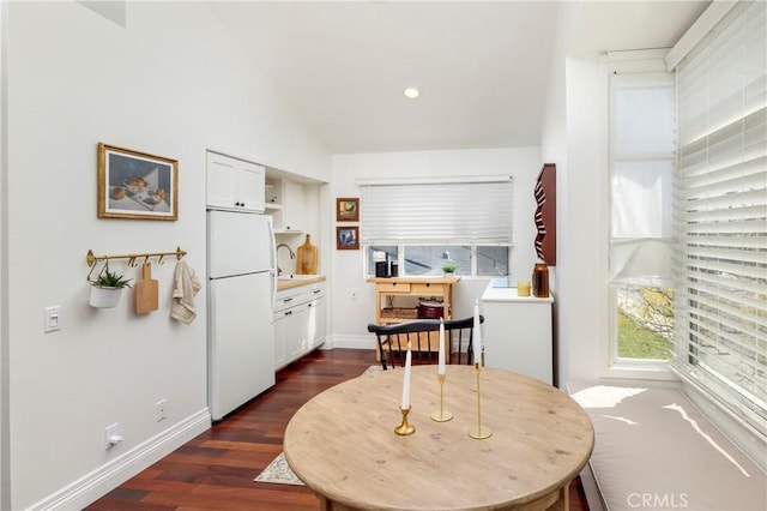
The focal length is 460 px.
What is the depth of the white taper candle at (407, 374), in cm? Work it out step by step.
Edge pixels: (408, 345), (406, 409)
Real span ≈ 18.0 cm
Span in pixels = √((408 − 406)² + (409 − 345)²) = 64 px
Distance = focal length × real span ÷ span in pixels = 460 × 18.0 ÷ 64 = 129.4 cm
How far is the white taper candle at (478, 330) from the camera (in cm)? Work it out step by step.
Edge pixels: (476, 301), (478, 369)
Real span ≈ 20.6 cm
Span in pixels = √((478 − 476)² + (369 − 301)²) = 68 px
Distance = focal length × real span ÷ span in pixels = 460 × 20.6 ÷ 68 = 139.4 cm
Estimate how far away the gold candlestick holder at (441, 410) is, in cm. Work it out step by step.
Edge pixels: (444, 375), (436, 422)
Real span ≈ 16.1 cm
Span in pixels = √((444 − 436)² + (422 − 375)²) = 48 px
Distance = focal length × real span ÷ span in pixels = 460 × 16.1 ÷ 48 = 154.3 cm
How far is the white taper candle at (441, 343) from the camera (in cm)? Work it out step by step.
Edge pixels: (441, 317), (441, 375)
Real span ≈ 17.9 cm
Span in pixels = 375 − 317 = 58 px
Distance = focal length × real span ÷ span in pixels = 460 × 17.9 ÷ 58 = 142.0 cm
